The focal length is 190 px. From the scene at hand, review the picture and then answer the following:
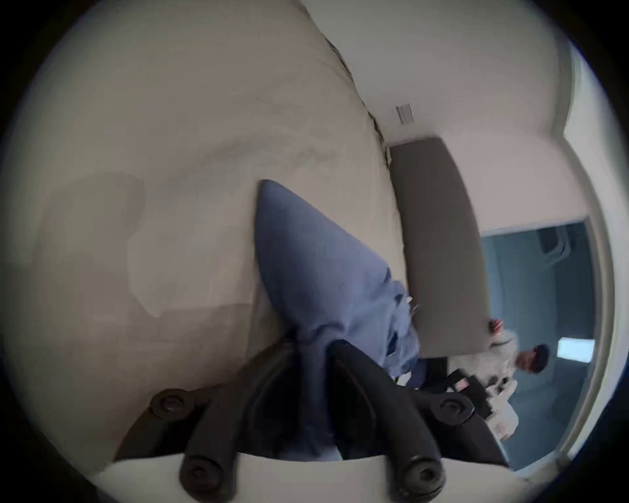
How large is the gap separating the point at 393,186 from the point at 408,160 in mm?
260

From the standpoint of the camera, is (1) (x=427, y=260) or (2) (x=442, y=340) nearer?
(2) (x=442, y=340)

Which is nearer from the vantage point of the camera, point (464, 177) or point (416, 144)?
point (464, 177)

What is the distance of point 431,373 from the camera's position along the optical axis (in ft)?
4.08

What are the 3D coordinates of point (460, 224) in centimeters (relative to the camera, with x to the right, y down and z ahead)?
(82.9, -15.7, 84.9)

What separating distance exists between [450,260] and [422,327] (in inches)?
15.38

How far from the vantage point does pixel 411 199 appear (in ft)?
3.51

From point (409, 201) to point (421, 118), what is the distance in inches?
26.62

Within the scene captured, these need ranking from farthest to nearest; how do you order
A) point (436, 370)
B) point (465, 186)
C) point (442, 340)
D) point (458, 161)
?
point (436, 370) → point (458, 161) → point (465, 186) → point (442, 340)

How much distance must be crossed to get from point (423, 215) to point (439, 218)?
102mm

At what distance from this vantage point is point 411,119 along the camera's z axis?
1.02 metres

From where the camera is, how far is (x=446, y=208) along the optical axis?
0.92 m

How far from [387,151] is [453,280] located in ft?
3.38

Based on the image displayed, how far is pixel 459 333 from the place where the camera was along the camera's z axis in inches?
27.50

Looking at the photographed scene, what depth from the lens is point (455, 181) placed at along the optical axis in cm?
91.8

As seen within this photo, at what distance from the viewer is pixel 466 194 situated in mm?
860

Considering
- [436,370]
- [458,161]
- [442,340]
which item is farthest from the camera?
[436,370]

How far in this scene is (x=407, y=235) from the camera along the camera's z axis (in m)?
1.02

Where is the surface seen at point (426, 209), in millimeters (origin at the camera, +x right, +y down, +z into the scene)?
(685, -261, 994)

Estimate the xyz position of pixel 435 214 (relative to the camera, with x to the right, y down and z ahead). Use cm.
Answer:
(72.2, -22.3, 95.3)

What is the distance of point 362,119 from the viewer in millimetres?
595

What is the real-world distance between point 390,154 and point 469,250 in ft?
2.97

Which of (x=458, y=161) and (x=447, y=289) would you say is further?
(x=458, y=161)
